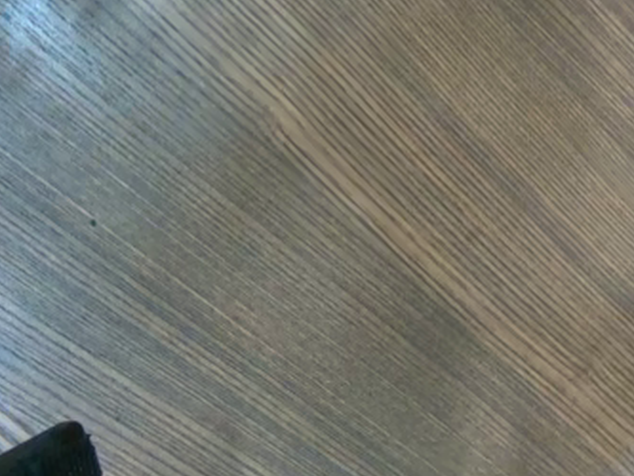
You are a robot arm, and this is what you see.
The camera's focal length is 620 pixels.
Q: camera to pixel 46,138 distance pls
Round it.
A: Its depth is about 8 inches.
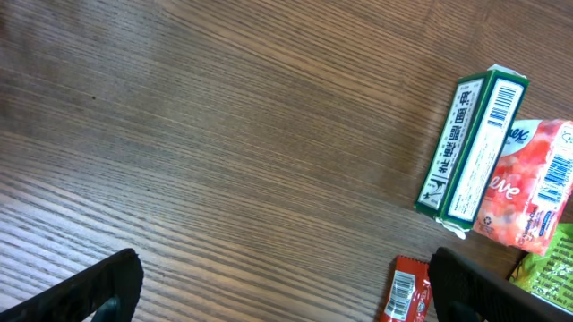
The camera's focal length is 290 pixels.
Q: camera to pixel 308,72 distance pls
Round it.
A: Its depth is about 7 inches.
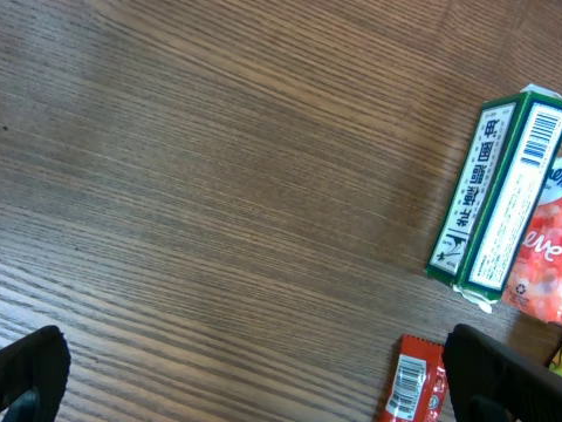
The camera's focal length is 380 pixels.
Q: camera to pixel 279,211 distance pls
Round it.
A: Its depth is about 8 inches.
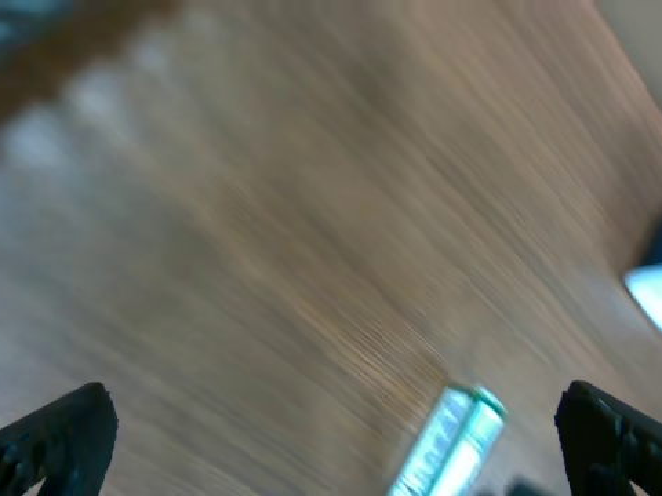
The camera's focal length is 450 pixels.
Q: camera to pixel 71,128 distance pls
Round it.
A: Its depth is about 9 inches.
